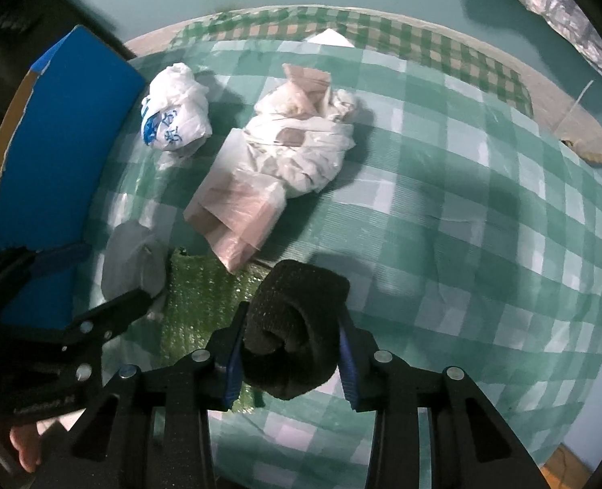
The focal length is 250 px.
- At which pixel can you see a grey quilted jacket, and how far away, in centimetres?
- I can't see the grey quilted jacket here.
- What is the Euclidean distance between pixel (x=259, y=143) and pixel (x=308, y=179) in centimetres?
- About 3.0 cm.
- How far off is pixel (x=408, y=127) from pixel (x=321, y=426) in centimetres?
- About 21.3 cm.
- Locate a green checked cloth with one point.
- (x=483, y=227)
